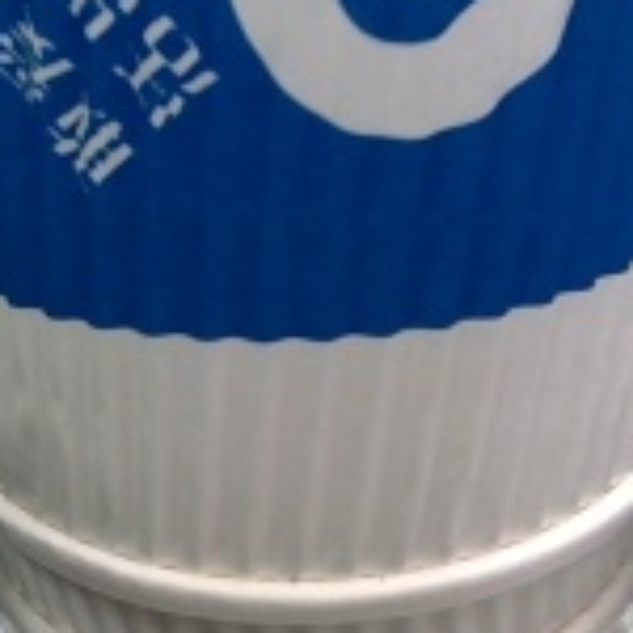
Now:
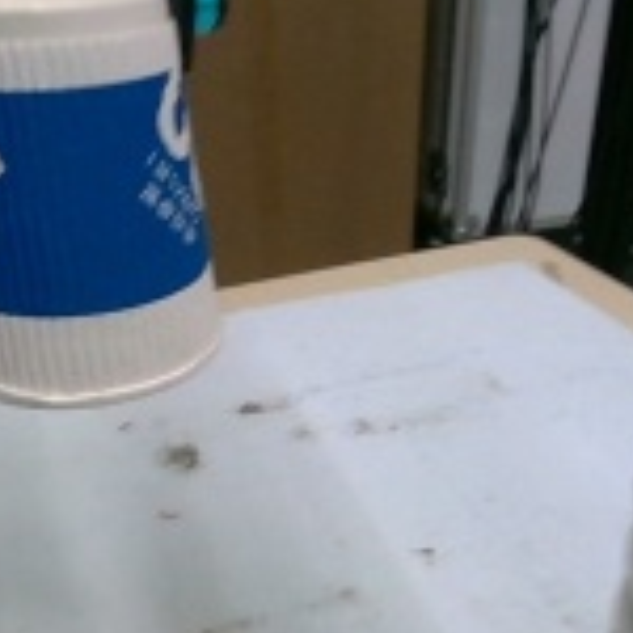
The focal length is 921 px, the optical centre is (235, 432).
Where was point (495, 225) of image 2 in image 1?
hidden
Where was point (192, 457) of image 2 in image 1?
out of view
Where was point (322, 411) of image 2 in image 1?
hidden
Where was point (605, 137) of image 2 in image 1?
hidden
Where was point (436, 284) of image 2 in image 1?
hidden
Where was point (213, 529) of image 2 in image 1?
out of view
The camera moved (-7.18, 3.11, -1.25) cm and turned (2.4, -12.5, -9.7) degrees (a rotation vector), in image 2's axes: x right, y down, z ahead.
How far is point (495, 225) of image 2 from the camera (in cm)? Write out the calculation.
Match in image 1: hidden, so can't triangulate
Depth ≈ 145.2 cm
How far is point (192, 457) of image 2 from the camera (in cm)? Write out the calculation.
Match in image 1: out of view, so can't triangulate
Depth ≈ 54.1 cm
